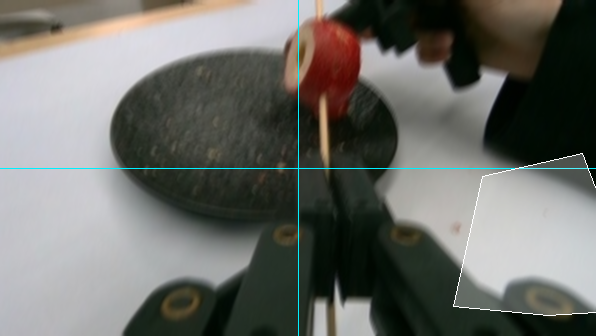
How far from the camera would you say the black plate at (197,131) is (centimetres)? about 24.9 cm
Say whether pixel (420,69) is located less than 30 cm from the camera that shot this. no
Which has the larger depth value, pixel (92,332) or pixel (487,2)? pixel (487,2)
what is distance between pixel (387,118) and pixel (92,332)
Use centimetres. about 22.9 cm
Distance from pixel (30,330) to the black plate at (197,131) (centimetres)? about 14.8 cm
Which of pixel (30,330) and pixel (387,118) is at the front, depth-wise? pixel (30,330)
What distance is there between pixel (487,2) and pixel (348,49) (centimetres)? about 10.2 cm
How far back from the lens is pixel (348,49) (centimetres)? about 21.0 cm
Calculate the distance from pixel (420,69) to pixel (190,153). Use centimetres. about 28.3 cm
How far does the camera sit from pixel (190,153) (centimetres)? about 23.0 cm
